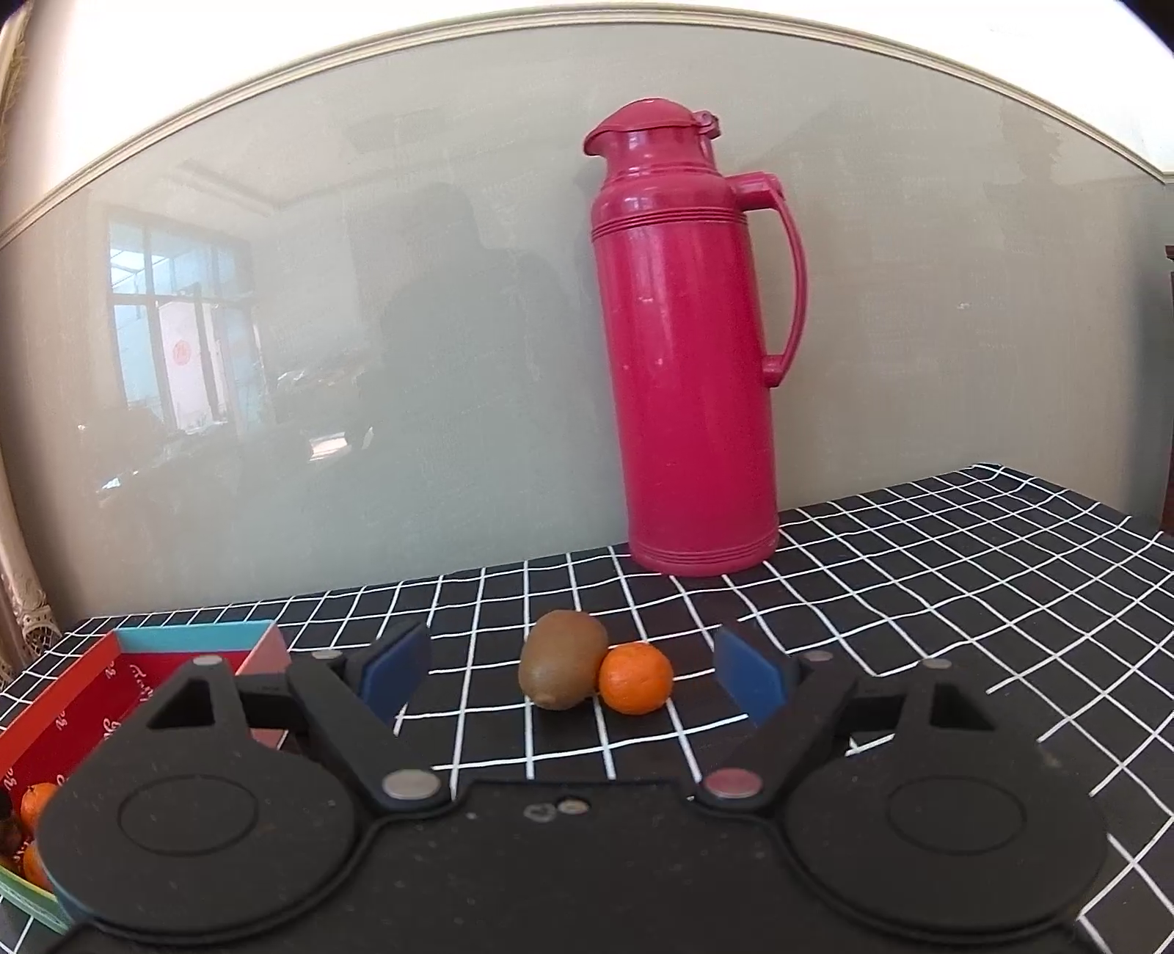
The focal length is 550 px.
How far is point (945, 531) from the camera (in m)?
0.403
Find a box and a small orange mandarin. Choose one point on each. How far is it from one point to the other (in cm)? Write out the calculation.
Box: at (124, 667), depth ≈ 29.6 cm
Small orange mandarin: at (633, 674), depth ≈ 26.7 cm
Gap across the image ≈ 37.6 cm
Depth gap = 29.6 - 26.7 = 2.9 cm
Total distance = √(gap across the image² + depth gap²) = √(37.6² + 2.9²) = 37.7 cm
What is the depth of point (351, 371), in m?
0.474
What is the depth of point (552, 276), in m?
0.469
